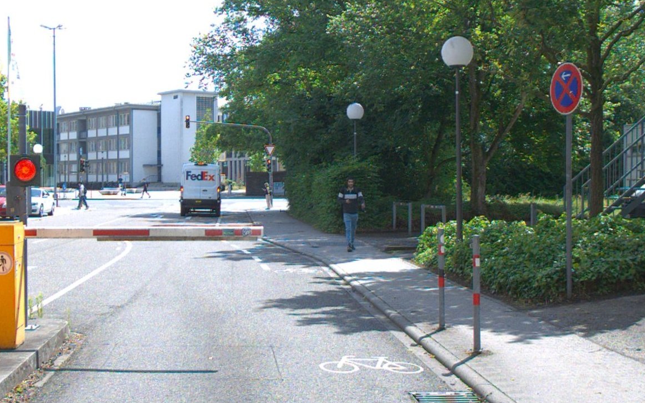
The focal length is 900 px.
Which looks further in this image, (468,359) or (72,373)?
(468,359)

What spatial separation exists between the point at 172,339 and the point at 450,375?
2.93m

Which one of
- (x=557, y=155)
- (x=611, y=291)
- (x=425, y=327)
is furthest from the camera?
(x=557, y=155)

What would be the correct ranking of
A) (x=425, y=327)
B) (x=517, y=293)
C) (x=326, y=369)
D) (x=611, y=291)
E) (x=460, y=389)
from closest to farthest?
(x=460, y=389) < (x=326, y=369) < (x=425, y=327) < (x=611, y=291) < (x=517, y=293)

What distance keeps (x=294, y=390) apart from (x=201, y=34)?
44316 mm

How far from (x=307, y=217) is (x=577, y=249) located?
24639 mm

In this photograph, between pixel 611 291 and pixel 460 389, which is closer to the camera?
pixel 460 389

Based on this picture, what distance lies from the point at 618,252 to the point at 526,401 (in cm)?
574

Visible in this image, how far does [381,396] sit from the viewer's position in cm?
685

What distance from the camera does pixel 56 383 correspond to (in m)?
6.88

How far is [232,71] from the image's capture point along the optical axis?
45543 mm

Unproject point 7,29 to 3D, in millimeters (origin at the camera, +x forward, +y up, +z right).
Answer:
(46739, 8753, -16767)

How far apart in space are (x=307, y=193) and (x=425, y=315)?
2648 centimetres

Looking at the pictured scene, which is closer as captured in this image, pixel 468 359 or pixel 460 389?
pixel 460 389

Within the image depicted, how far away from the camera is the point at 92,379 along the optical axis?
711cm

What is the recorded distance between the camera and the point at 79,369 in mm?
7339

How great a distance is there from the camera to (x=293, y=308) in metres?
11.5

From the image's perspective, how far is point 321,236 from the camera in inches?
1039

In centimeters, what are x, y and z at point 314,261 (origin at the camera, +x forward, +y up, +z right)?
(1881, -119, -17)

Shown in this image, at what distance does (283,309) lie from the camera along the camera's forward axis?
1146 cm

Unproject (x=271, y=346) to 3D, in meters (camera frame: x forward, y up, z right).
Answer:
(8.82, -1.35, -0.50)

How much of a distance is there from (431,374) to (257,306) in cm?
443

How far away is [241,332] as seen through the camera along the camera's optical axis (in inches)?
375
